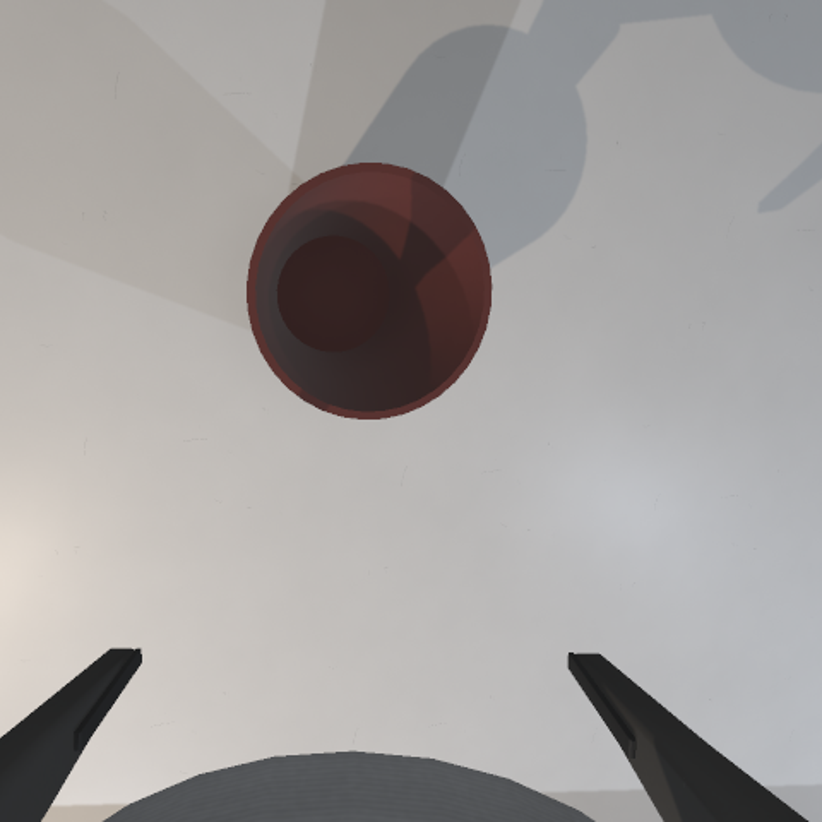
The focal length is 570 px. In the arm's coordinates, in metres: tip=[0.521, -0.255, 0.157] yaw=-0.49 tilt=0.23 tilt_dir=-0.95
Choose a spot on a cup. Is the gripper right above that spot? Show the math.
Cup: pixel (369, 291)
Spot straight below the gripper: (291, 468)
Offset right in the image ≈ 0.039 m
Offset up in the image ≈ 0.090 m
Image right, in the arm's axes = (cos(yaw), sin(yaw)) = (cos(-0.49), sin(-0.49)) = (0.882, -0.471)
Image up, in the arm's axes = (-sin(yaw), cos(yaw)) = (0.471, 0.882)
Move = offset right × image right + offset up × image up = 0.039 × (0.882, -0.471) + 0.090 × (0.471, 0.882) = (0.077, 0.061) m
Goal = tip + move = (0.521, -0.255) + (0.077, 0.061) = (0.598, -0.194) m
Length of the move = √(0.077² + 0.061²) = 0.098 m
Lined up (within 0.02 m)? 0.098 ≥ 0.02, so no
